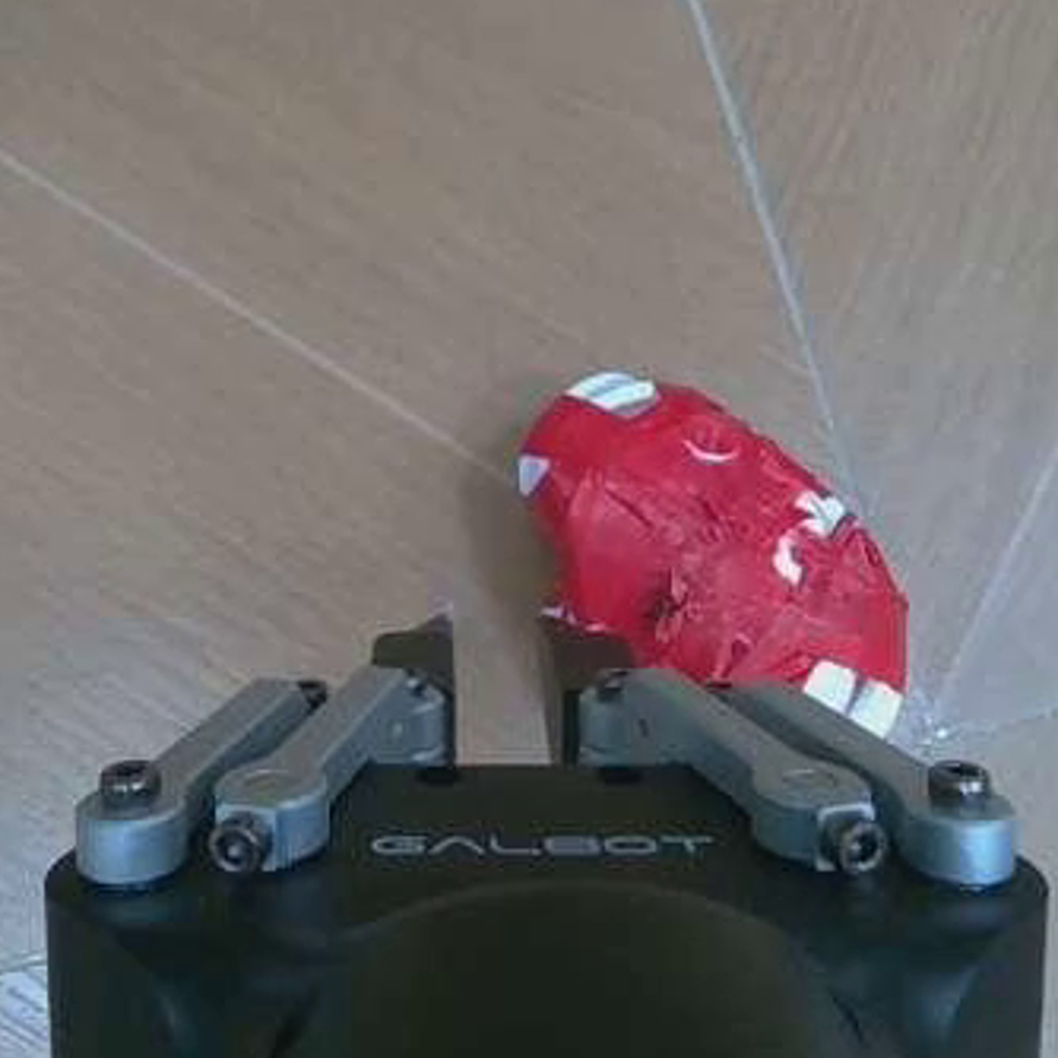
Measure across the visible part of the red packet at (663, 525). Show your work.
Physical span ≈ 8.5 cm
Edge pixels: (516, 481), (904, 599)
Apparent span = √((904 - 516)² + (599 - 481)²) = 406 px
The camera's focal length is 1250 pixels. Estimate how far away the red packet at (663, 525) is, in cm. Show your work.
Depth = focal length × physical span / apparent span = 1250 × 8.5 / 406 = 26.2 cm
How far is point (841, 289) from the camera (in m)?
0.31
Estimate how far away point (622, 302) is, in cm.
30.7
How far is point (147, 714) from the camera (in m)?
0.27
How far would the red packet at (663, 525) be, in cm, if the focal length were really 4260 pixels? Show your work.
Depth = focal length × physical span / apparent span = 4260 × 8.5 / 406 = 89.2 cm
